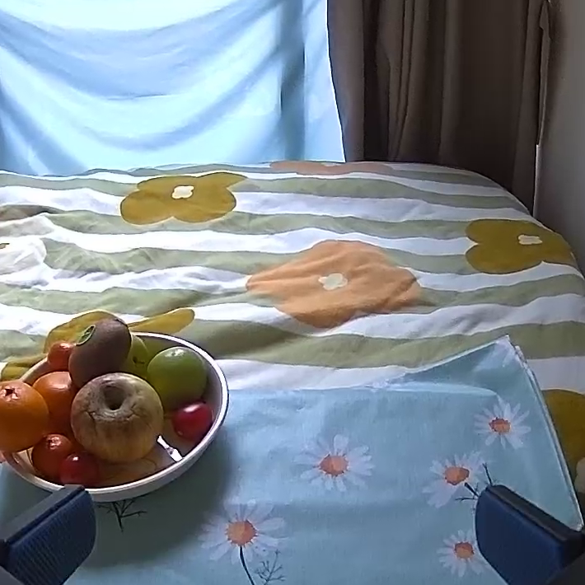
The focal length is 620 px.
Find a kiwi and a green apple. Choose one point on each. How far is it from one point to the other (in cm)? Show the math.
Kiwi: at (101, 348), depth ≈ 48.1 cm
Green apple: at (180, 377), depth ≈ 50.8 cm
Gap across the image ≈ 6.5 cm
Depth gap = 50.8 - 48.1 = 2.7 cm
Total distance = √(gap across the image² + depth gap²) = √(6.5² + 2.7²) = 7.0 cm
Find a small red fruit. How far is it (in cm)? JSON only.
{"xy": [193, 418], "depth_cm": 48.8}
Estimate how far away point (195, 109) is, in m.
1.649
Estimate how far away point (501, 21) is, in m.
1.323
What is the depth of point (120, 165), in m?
1.717
